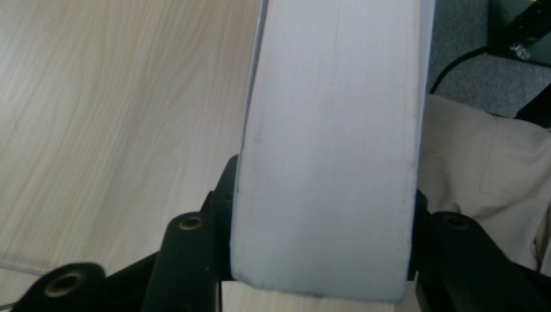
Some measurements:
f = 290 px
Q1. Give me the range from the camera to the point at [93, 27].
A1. about 34.0 centimetres

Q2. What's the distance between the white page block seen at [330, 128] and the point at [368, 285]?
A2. about 3.8 centimetres

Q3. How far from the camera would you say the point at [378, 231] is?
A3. about 6.7 centimetres

